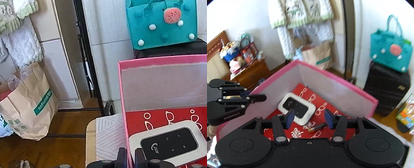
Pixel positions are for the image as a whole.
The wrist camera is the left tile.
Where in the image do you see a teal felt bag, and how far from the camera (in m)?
(160,21), 0.722 m

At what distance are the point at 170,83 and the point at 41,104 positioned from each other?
85.2 centimetres

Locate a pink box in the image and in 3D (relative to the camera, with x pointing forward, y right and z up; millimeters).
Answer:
[177,58], at (235, 94, 34)

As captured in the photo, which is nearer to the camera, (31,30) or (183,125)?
(183,125)

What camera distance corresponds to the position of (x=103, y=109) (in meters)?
1.152

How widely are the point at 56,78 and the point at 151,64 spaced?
1047 millimetres

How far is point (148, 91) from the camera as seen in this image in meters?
0.257

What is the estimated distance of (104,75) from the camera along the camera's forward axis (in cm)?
109.1

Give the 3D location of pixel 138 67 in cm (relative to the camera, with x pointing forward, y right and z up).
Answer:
(24.1, 4.4, 2.1)

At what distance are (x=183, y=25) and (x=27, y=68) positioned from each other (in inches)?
30.92

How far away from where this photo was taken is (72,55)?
1202 millimetres

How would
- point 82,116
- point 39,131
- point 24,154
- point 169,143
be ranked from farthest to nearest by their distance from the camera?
point 82,116, point 24,154, point 39,131, point 169,143

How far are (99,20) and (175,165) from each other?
2.715 ft

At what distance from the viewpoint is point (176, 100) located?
26.5 cm

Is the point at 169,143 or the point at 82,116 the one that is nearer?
the point at 169,143

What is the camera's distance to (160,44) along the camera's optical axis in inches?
31.10

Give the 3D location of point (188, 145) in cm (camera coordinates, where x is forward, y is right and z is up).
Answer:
(21.6, 10.8, -7.8)

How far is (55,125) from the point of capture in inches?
49.65

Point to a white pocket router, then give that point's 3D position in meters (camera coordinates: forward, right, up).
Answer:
(168, 145), at (0.222, 0.081, -0.077)

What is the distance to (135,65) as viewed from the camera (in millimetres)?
240

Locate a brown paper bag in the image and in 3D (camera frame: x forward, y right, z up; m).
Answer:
[28, 105], at (0.906, -0.379, -0.101)
